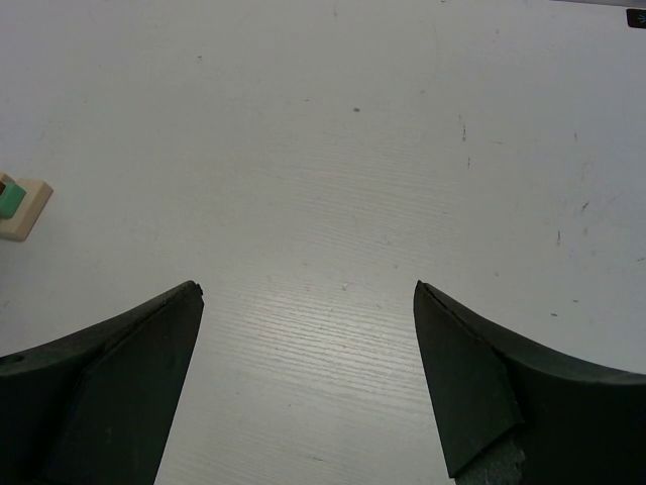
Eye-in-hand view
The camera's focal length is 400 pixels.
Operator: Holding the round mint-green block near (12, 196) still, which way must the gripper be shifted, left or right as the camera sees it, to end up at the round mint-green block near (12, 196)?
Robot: left
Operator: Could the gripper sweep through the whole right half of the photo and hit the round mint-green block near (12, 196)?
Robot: no
